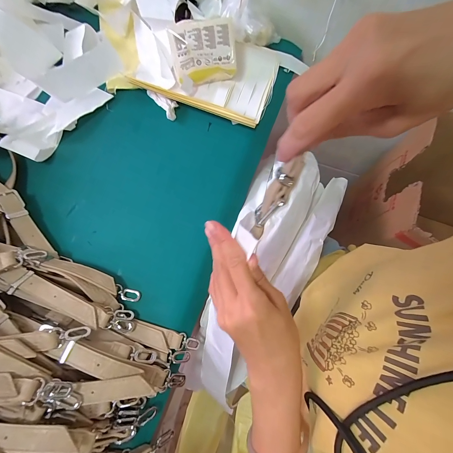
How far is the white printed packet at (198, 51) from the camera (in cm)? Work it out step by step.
Edges: (170, 51), (235, 51)
Actual size ≈ 12.3 cm
Size in pixels = 235 - 170 = 65 px
Focal length ≈ 240 px
Depth = focal length × actual size / size in pixels = 240 × 12.3 / 65 = 45.4 cm
